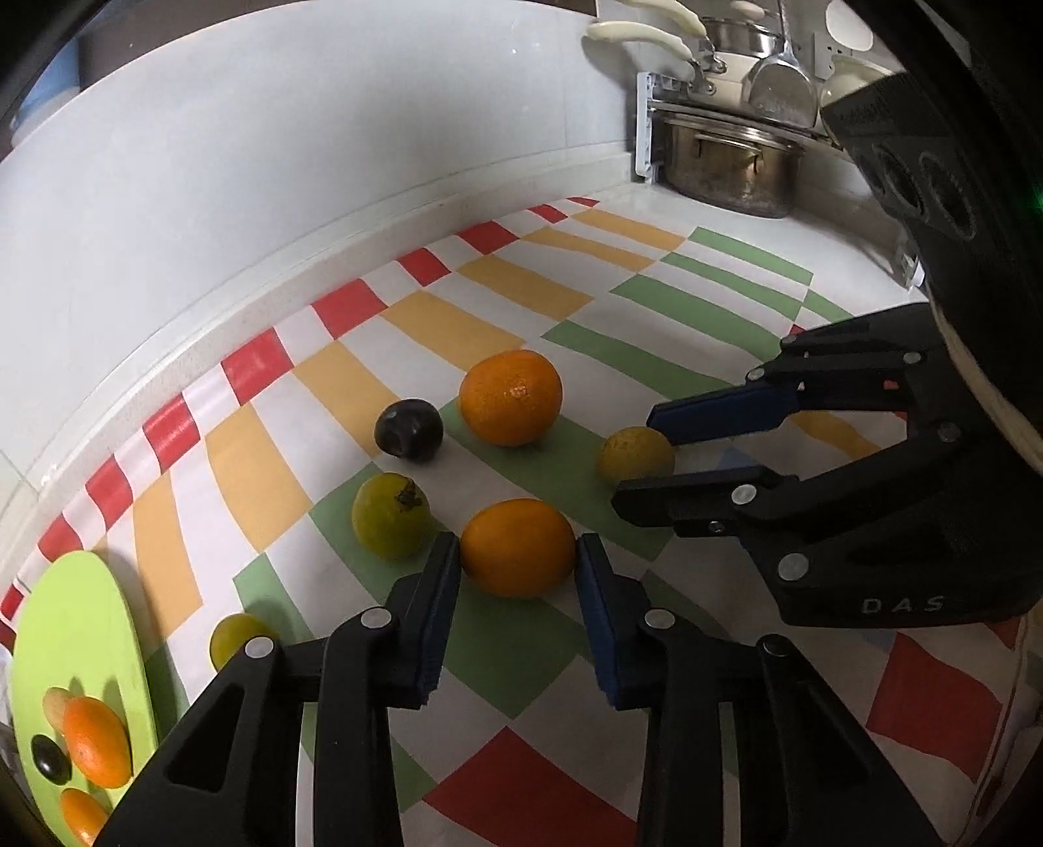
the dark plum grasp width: 28mm
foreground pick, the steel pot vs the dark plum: the dark plum
